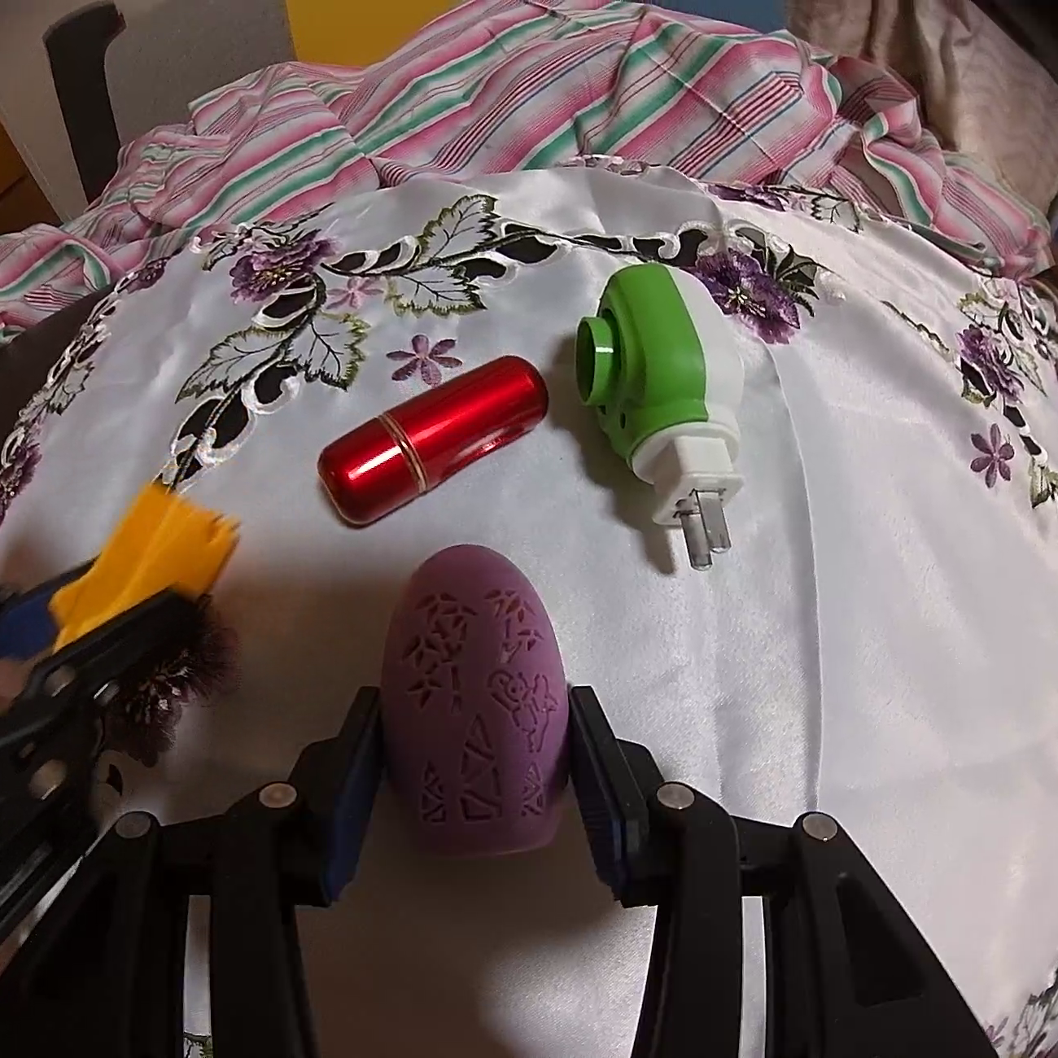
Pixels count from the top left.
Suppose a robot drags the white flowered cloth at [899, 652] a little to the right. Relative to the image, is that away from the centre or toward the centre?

away from the centre

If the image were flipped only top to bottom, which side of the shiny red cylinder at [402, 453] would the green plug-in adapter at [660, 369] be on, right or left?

right

